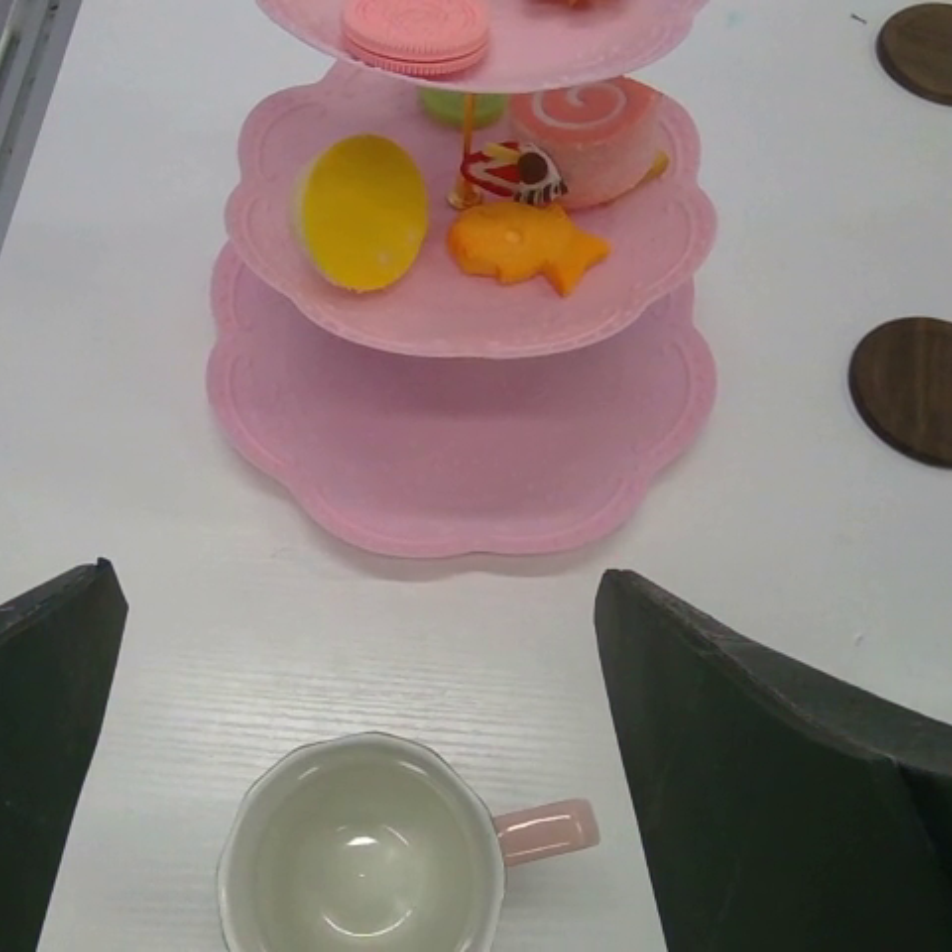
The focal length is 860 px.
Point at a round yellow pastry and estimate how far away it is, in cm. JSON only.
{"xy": [361, 197], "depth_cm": 31.9}
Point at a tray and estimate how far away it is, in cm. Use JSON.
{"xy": [443, 457], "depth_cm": 42.6}
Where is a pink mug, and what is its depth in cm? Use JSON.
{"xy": [367, 857], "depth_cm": 28.8}
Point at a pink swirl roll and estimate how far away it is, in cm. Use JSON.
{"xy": [590, 123], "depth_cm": 33.0}
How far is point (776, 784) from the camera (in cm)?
8.3
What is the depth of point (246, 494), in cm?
42.3
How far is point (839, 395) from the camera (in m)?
0.450
